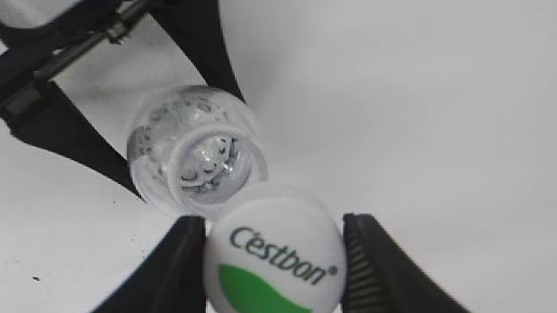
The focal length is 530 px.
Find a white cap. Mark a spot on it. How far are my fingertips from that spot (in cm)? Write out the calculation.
Where the fingertips would meet: pixel (276, 256), depth ≈ 12.1 cm
White cap: pixel (275, 256), depth ≈ 10.7 cm
Forward = object depth - fingertip depth = 10.7 - 12.1 = -1.4 cm
Right of the fingertips ≈ 0.0 cm
Down from the fingertips ≈ -0.3 cm
Total distance = √(forward² + right² + down²) = √((-1.4)² + 0.0² + (-0.3)²) = 1.4 cm
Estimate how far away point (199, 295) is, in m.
0.109
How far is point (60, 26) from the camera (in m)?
0.189
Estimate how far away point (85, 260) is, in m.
0.315
